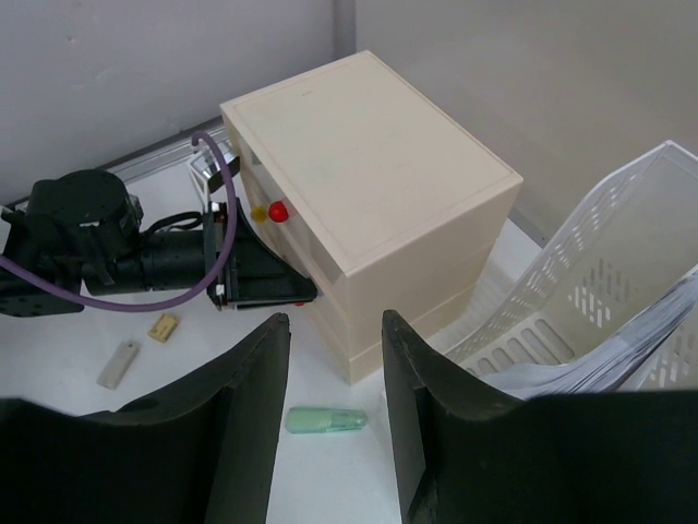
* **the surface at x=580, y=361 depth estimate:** 24 centimeters
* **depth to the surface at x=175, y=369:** 51 centimeters
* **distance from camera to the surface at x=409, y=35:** 67 centimeters
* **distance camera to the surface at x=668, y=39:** 38 centimeters
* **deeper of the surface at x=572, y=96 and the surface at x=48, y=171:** the surface at x=48, y=171
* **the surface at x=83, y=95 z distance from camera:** 68 centimeters
